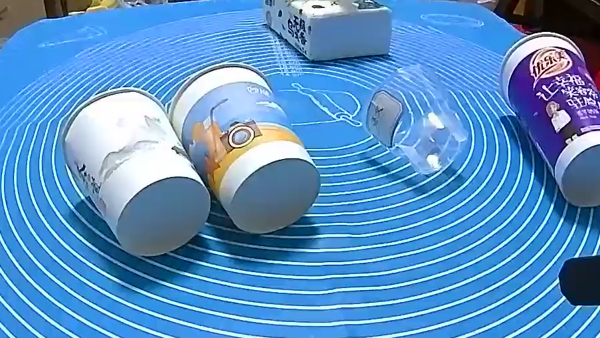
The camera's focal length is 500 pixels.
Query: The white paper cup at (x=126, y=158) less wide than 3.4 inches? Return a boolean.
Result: true
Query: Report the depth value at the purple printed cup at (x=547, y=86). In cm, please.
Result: 27.1 centimetres
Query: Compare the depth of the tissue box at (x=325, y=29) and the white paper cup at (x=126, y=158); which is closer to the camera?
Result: the white paper cup
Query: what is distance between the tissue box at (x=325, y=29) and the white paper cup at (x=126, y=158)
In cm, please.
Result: 27.0 centimetres
